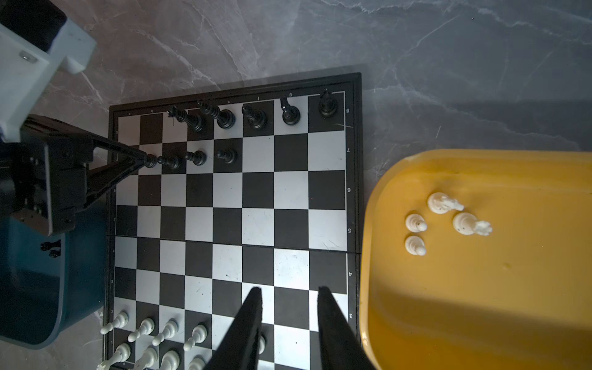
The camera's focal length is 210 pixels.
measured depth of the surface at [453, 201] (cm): 16.4
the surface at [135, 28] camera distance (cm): 29.7
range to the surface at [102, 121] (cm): 30.6
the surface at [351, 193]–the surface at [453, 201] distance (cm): 7.8
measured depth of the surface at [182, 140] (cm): 24.4
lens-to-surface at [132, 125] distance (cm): 26.5
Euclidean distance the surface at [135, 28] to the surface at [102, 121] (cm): 13.5
